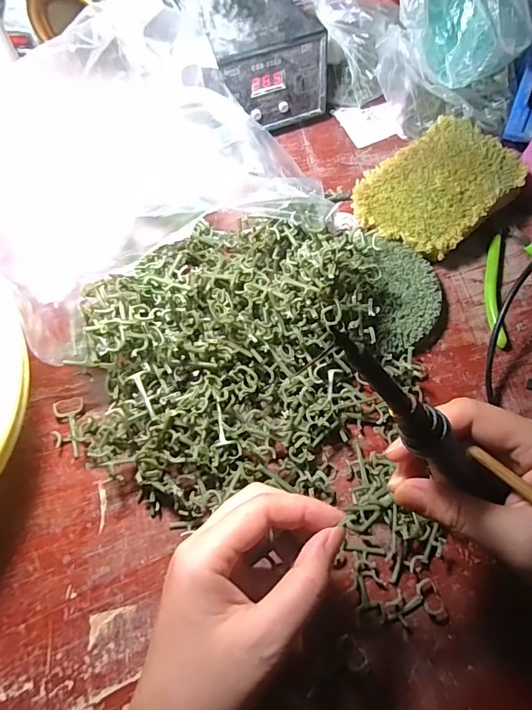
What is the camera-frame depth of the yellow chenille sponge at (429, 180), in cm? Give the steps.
Opposite edges: (382, 236), (495, 137)
Actual span across the view ≈ 13.2 cm
Span in pixels = √((495 - 382)² + (236 - 137)²) = 150 px
Focal length ≈ 440 px
Distance = focal length · actual span / span in pixels = 440 · 13.2 / 150 = 38.7 cm
